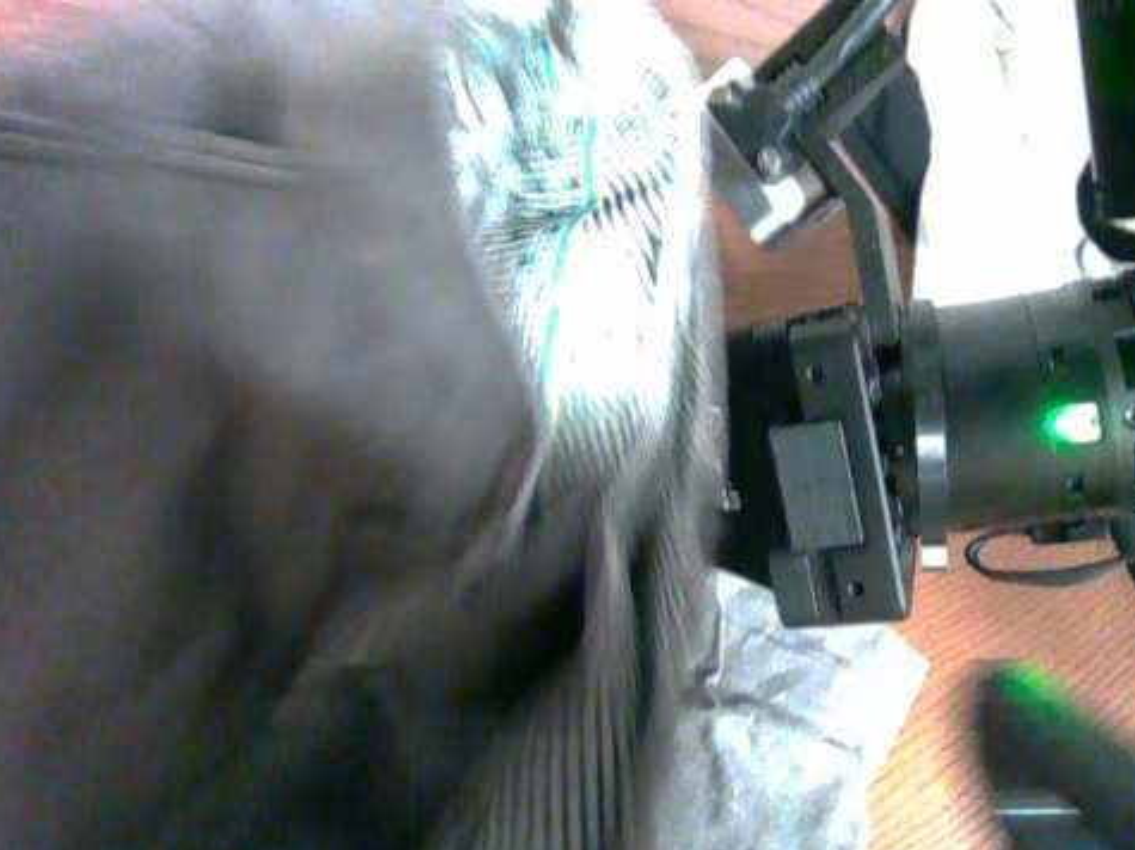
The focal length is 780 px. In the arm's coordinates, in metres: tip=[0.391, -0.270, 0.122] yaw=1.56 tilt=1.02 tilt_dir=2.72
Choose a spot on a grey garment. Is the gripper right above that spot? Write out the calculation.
Grey garment: pixel (799, 700)
Going straight down, the gripper lands at: (396, 747)
Error right in the picture ≈ 0.093 m
Error up in the picture ≈ 0.013 m
Picture right, in the arm's axes = (cos(yaw), sin(yaw)) = (cos(1.56), sin(1.56)) = (0.011, 1.000)
Picture up, in the arm's axes = (-sin(yaw), cos(yaw)) = (-1.000, 0.011)
Move = error right × picture right + error up × picture up = 0.093 × (0.011, 1.000) + 0.013 × (-1.000, 0.011) = (-0.012, 0.093) m
Target = tip + move = (0.391, -0.270) + (-0.012, 0.093) = (0.379, -0.177) m
Length of the move = √((-0.012)² + 0.093²) = 0.094 m
Lined up (within 0.02 m)? 0.094 ≥ 0.02, so no
